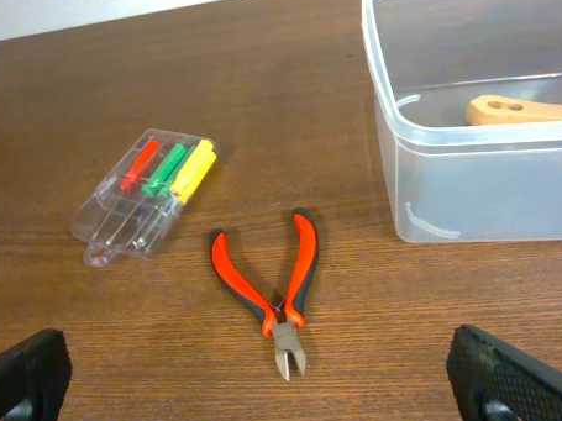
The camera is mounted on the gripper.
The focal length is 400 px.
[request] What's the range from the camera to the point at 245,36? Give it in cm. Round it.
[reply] 47 cm
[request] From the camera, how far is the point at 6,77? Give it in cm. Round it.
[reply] 51 cm
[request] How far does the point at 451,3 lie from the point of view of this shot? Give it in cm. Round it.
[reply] 30 cm
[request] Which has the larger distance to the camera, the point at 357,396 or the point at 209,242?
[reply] The point at 209,242
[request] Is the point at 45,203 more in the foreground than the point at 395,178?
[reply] No
